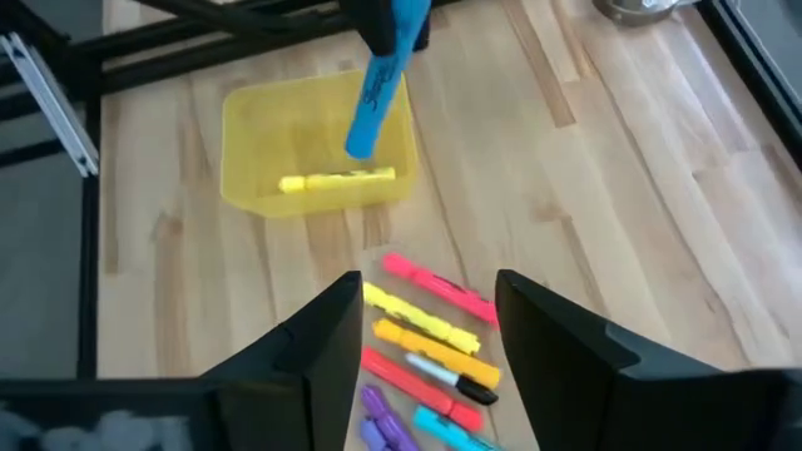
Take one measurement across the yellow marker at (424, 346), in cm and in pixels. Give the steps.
Physical span ≈ 12.0 cm
Edges: (373, 323), (499, 380)
Span in the image = √((499 - 373)² + (380 - 323)²) = 138 px
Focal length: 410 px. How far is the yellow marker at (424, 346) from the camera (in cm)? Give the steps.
Distance from the camera = focal length × physical span / span in the image = 410 × 12.0 / 138 = 35.7 cm
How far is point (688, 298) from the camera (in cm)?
36.9
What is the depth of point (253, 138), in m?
0.44
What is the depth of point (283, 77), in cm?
49.2
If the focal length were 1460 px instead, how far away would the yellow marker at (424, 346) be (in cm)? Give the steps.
Distance from the camera = focal length × physical span / span in the image = 1460 × 12.0 / 138 = 127.0 cm
